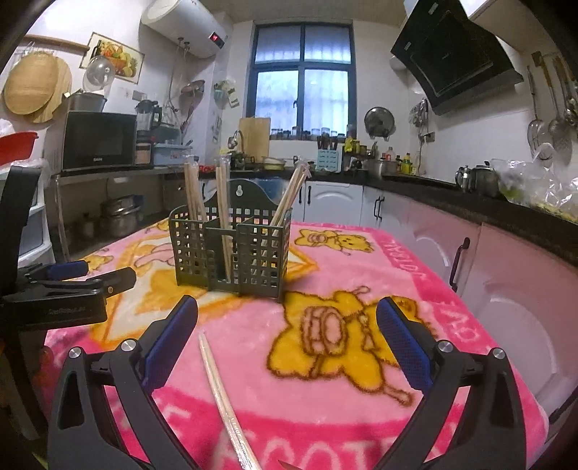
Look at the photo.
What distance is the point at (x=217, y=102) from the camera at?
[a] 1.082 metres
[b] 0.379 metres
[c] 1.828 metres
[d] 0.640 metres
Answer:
c
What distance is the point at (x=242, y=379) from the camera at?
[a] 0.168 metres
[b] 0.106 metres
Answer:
a
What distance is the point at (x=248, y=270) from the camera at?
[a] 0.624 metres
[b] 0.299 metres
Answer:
b
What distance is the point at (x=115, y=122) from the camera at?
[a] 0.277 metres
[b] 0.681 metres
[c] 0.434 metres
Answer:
b
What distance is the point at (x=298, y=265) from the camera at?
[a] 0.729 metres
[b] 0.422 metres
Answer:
b
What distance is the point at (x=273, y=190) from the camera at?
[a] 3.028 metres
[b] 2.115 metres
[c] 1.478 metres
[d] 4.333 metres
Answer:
c
